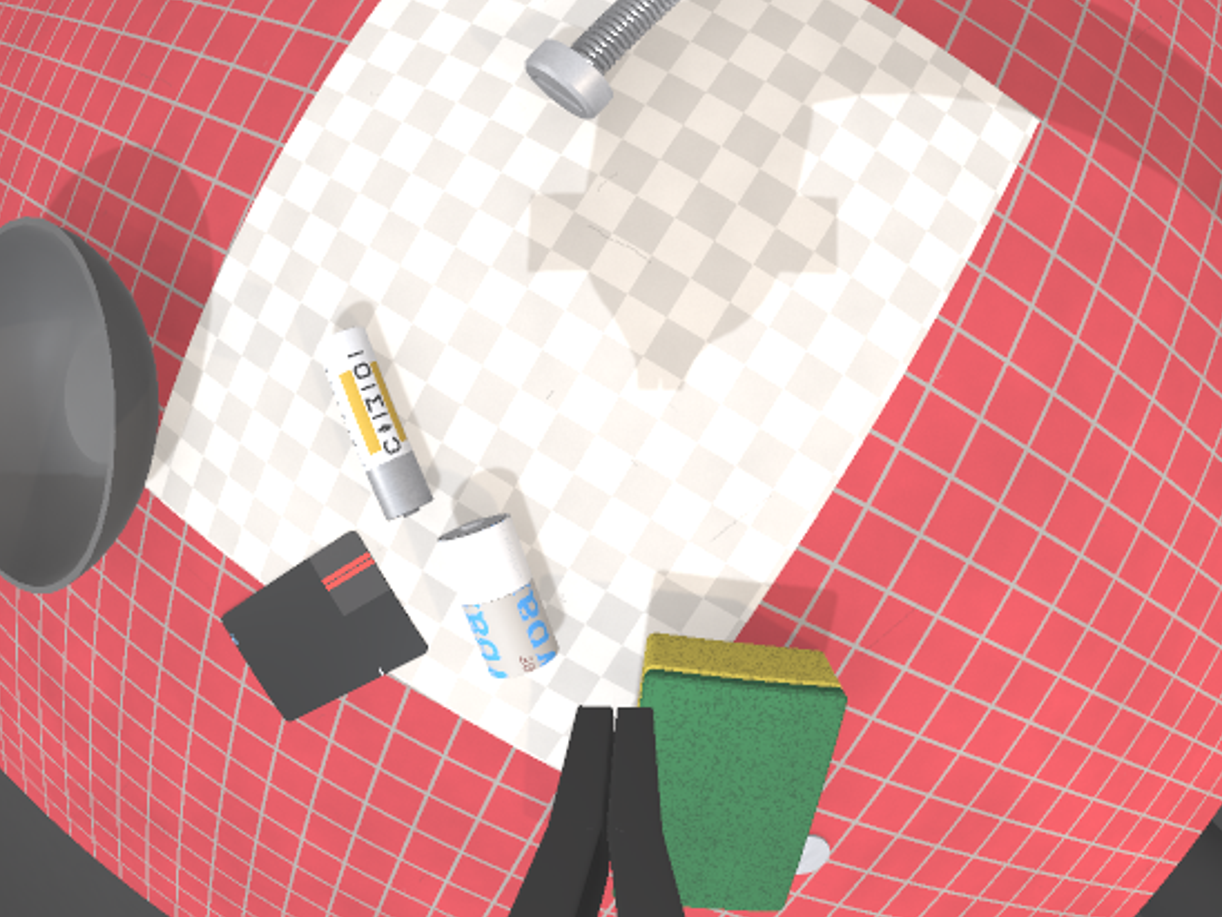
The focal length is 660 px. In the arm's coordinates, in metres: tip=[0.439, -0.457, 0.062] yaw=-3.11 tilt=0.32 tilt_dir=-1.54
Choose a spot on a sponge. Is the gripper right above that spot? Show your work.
Sponge: pixel (739, 761)
Spot straight below the gripper: (640, 571)
Gap right in the image ≈ 0.032 m
Gap up in the image ≈ -0.054 m
Image right, in the arm's axes = (cos(yaw), sin(yaw)) = (cos(-3.11), sin(-3.11)) = (-1.000, -0.032)
Image up, in the arm's axes = (-sin(yaw), cos(yaw)) = (0.032, -1.000)
Move = gap right * image right + gap up * image up = 0.032 * (-1.000, -0.032) + (-0.054) * (0.032, -1.000) = (-0.034, 0.053) m
Goal = tip + move = (0.439, -0.457) + (-0.034, 0.053) = (0.405, -0.404) m
Length of the move = sqrt((-0.034)^2 + 0.053^2) = 0.063 m
Lined up (within 0.02 m)? 0.063 >= 0.02, so no
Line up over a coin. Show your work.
Coin: pixel (812, 855)
Spot straight below the gripper: (640, 571)
Gap right in the image ≈ 0.072 m
Gap up in the image ≈ -0.130 m
Image right, in the arm's axes = (cos(yaw), sin(yaw)) = (cos(-3.11), sin(-3.11)) = (-1.000, -0.032)
Image up, in the arm's axes = (-sin(yaw), cos(yaw)) = (0.032, -1.000)
Move = gap right * image right + gap up * image up = 0.072 * (-1.000, -0.032) + (-0.130) * (0.032, -1.000) = (-0.076, 0.128) m
Goal = tip + move = (0.439, -0.457) + (-0.076, 0.128) = (0.363, -0.329) m
Length of the move = sqrt((-0.076)^2 + 0.128^2) = 0.149 m
Lined up before moving (within 0.02 m)? 0.149 >= 0.02, so no
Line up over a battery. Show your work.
Battery: pixel (498, 596)
Spot straight below the gripper: (640, 571)
Gap right in the image ≈ -0.044 m
Gap up in the image ≈ -0.002 m
Image right, in the arm's axes = (cos(yaw), sin(yaw)) = (cos(-3.11), sin(-3.11)) = (-1.000, -0.032)
Image up, in the arm's axes = (-sin(yaw), cos(yaw)) = (0.032, -1.000)
Move = gap right * image right + gap up * image up = -0.044 * (-1.000, -0.032) + (-0.002) * (0.032, -1.000) = (0.044, 0.003) m
Goal = tip + move = (0.439, -0.457) + (0.044, 0.003) = (0.483, -0.454) m
Length of the move = sqrt(0.044^2 + 0.003^2) = 0.044 m
Lined up before moving (within 0.02 m)? 0.044 >= 0.02, so no
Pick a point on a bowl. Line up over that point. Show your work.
Bowl: pixel (45, 404)
Spot straight below the gripper: (640, 571)
Gap right in the image ≈ -0.283 m
Gap up in the image ≈ 0.063 m
Image right, in the arm's axes = (cos(yaw), sin(yaw)) = (cos(-3.11), sin(-3.11)) = (-1.000, -0.032)
Image up, in the arm's axes = (-sin(yaw), cos(yaw)) = (0.032, -1.000)
Move = gap right * image right + gap up * image up = -0.283 * (-1.000, -0.032) + 0.063 * (0.032, -1.000) = (0.285, -0.054) m
Goal = tip + move = (0.439, -0.457) + (0.285, -0.054) = (0.724, -0.511) m
Length of the move = sqrt(0.285^2 + (-0.054)^2) = 0.290 m
Lined up before moving (within 0.02 m)? 0.290 >= 0.02, so no
